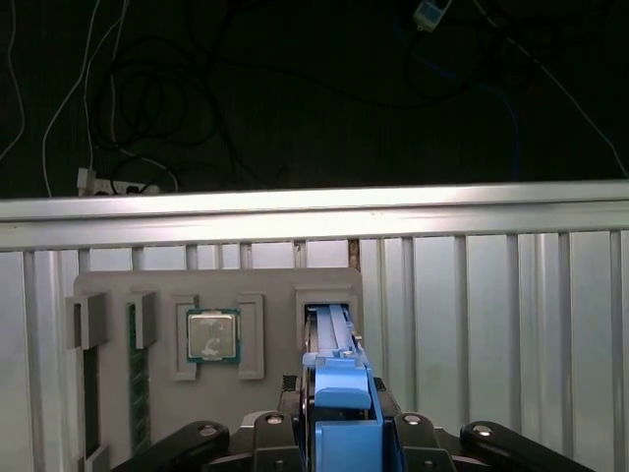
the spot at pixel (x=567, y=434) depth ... 0.30 m
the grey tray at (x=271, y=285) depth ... 0.28 m
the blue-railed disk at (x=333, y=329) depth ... 0.19 m
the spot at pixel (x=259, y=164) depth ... 1.11 m
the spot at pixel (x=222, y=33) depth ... 1.10 m
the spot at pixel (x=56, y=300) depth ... 0.28 m
